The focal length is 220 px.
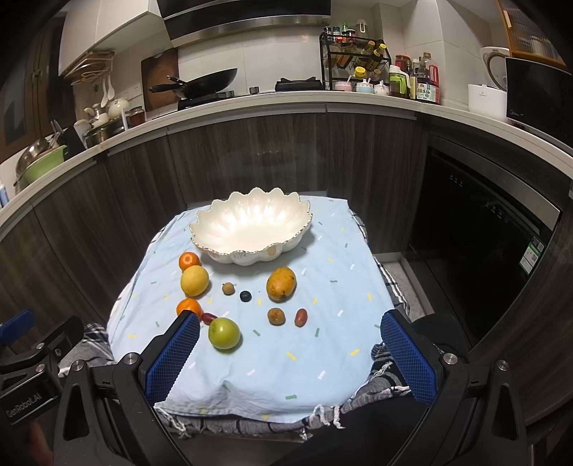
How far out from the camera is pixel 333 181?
0.817 m

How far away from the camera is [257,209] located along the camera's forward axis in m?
0.601

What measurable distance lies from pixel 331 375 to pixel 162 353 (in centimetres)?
25.6

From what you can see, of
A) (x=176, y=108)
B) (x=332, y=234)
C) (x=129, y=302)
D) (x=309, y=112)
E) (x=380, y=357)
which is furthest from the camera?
(x=176, y=108)

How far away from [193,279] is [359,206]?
729mm

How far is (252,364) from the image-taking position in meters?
0.280

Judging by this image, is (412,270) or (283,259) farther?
(412,270)

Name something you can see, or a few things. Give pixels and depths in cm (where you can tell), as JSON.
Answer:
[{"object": "empty white scalloped bowl", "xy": [229, 238], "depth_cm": 53.4}, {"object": "light blue cloth", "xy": [322, 344], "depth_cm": 30.0}, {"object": "mango", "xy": [281, 284], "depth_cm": 36.9}, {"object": "green apple", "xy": [224, 332], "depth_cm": 28.8}, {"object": "spice rack", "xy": [355, 72]}]

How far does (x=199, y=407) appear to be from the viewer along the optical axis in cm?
23.7

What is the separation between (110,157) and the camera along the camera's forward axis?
2.214 feet

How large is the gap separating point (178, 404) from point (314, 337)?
23.6 centimetres

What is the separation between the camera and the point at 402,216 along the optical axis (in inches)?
35.76

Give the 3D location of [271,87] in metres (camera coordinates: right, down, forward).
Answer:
(-0.101, -0.914, 1.025)

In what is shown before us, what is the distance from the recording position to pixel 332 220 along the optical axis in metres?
0.566

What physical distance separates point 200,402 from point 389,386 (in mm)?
248

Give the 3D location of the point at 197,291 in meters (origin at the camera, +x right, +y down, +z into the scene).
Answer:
(-0.171, 0.082, 0.379)

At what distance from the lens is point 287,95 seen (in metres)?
0.596

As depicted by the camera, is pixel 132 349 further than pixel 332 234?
No
